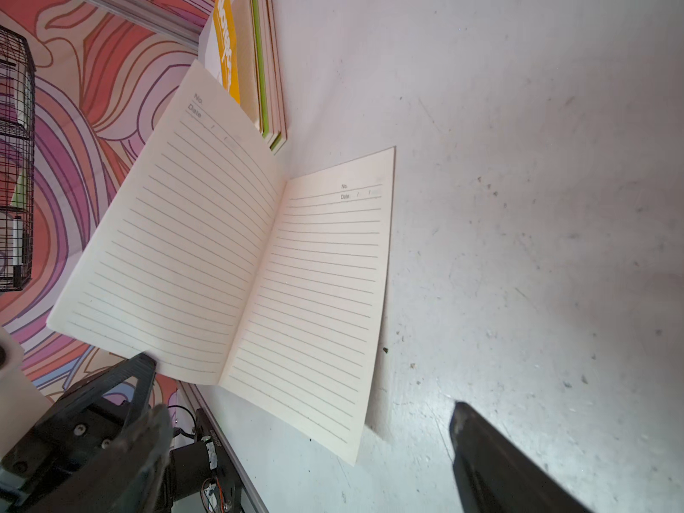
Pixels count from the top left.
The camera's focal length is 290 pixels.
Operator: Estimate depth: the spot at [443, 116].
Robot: About 18.2 centimetres from the camera.
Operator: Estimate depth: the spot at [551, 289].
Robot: About 14.0 centimetres from the camera.
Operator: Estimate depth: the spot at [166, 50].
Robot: About 62.6 centimetres from the camera.
